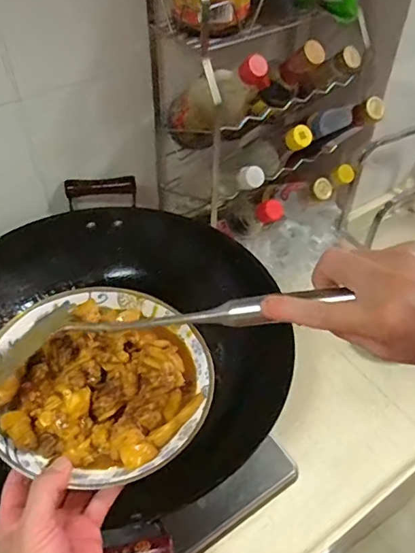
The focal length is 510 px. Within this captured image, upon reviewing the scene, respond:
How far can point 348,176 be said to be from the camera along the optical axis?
2.778ft

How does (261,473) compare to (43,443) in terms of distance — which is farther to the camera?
(261,473)

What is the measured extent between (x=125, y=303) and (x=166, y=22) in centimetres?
38.0

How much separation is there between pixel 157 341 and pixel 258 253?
1.267ft

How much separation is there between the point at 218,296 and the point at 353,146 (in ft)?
1.163

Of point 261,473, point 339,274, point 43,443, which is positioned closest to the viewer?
point 339,274

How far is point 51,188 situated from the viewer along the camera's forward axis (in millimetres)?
779

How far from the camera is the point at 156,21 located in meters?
0.670

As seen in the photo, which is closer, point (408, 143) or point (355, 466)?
point (355, 466)

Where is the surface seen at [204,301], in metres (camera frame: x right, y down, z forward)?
(-0.005, 0.038, 0.769)

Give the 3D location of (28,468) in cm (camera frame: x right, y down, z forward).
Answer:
(-14.7, 15.8, 41.7)

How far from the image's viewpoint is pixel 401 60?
1.101 m

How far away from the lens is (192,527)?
0.640m

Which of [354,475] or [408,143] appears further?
[408,143]

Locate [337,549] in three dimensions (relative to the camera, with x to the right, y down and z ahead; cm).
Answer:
(38.1, 80.1, 146.7)

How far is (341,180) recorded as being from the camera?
0.849 metres

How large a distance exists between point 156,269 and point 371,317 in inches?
20.14

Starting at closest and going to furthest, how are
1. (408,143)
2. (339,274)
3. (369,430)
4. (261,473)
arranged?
1. (339,274)
2. (261,473)
3. (369,430)
4. (408,143)

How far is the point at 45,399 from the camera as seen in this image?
1.488 ft

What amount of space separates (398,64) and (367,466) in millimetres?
862

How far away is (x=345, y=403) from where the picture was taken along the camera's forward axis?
0.772m

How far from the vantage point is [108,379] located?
0.465 metres

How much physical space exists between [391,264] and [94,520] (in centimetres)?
31.7
